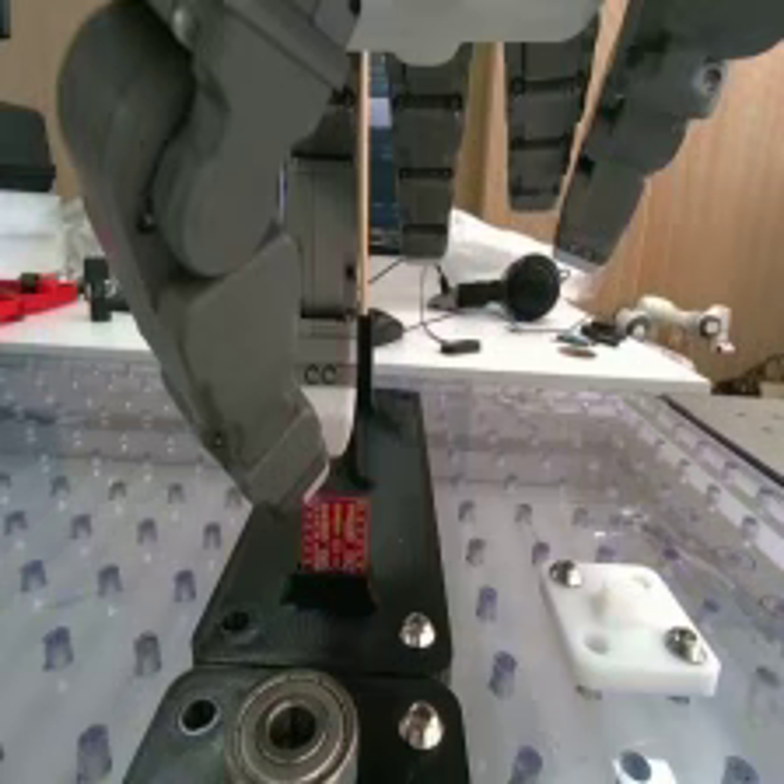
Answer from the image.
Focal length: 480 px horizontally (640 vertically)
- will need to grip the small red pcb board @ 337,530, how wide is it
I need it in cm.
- My estimate is 2.0 cm.
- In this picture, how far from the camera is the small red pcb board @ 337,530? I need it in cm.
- That's 14.3 cm.
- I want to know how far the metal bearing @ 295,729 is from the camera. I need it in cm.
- Its depth is about 9.2 cm.
